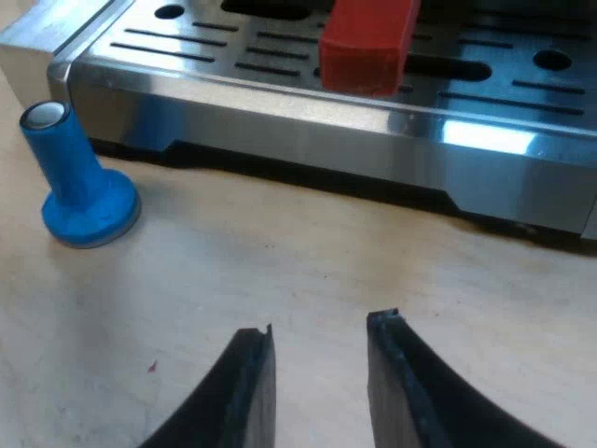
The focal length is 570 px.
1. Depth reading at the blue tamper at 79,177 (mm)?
289 millimeters.
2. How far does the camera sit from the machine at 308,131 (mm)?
286 millimeters.
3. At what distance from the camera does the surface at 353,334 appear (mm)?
263 millimeters.
